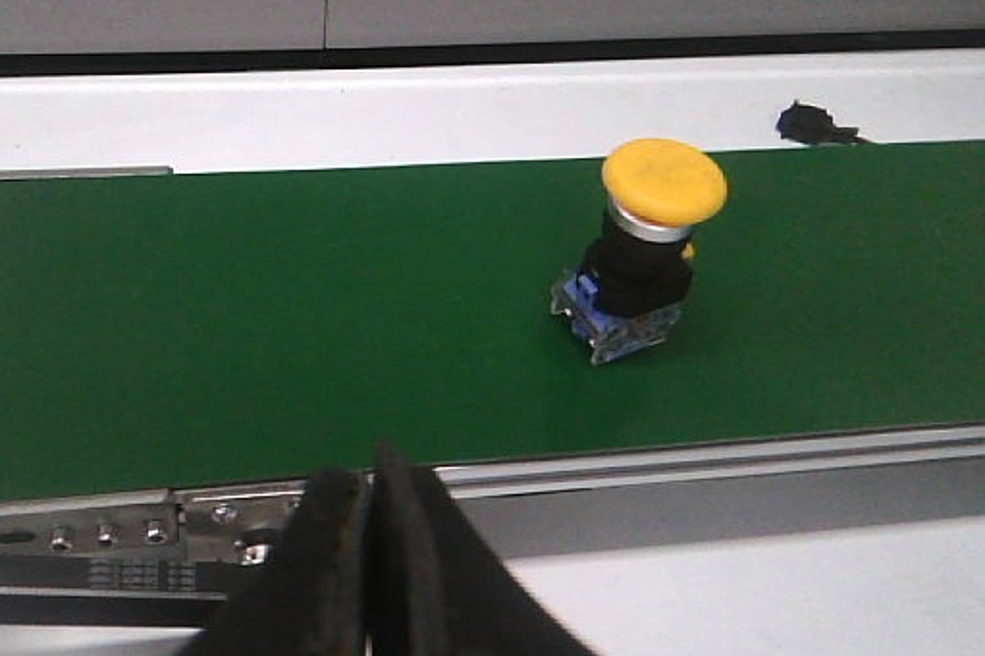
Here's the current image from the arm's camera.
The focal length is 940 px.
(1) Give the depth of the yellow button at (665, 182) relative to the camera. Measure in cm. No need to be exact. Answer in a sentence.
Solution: The depth of the yellow button at (665, 182) is 29 centimeters.
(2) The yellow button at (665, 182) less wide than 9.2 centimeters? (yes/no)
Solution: yes
